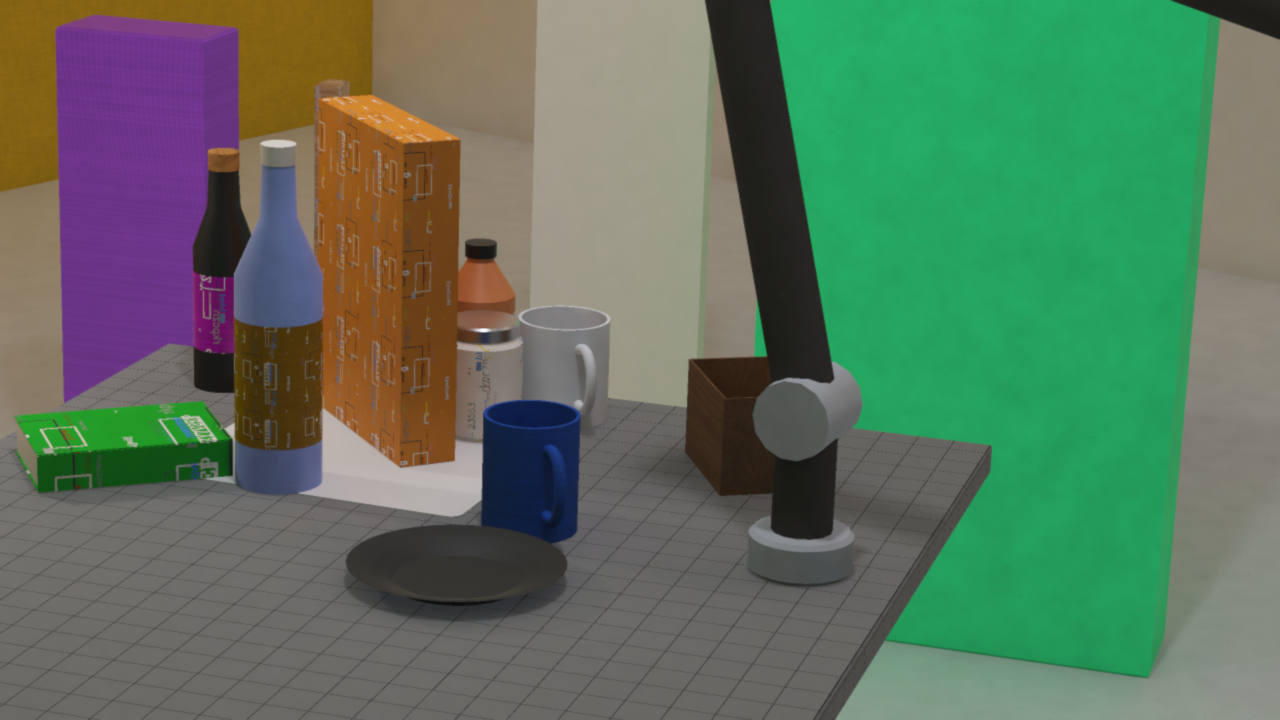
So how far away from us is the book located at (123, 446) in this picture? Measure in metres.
2.51 meters.

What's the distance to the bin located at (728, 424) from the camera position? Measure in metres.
2.53 meters.

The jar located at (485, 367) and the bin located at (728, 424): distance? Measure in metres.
0.25 meters.

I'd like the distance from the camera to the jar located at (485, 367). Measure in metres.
2.63 meters.

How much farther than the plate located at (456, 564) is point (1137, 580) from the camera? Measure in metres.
1.38 meters.

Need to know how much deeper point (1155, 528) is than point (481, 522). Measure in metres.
1.26 meters.

